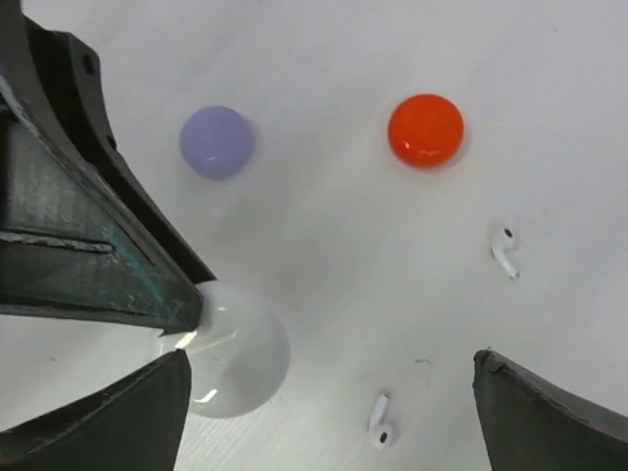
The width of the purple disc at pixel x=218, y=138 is 5cm.
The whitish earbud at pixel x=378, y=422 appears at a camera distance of 30cm.
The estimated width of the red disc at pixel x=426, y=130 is 5cm.
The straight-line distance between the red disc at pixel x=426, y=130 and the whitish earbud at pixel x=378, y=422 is 18cm.
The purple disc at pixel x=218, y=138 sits 34cm from the camera.
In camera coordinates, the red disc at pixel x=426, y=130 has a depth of 32cm.
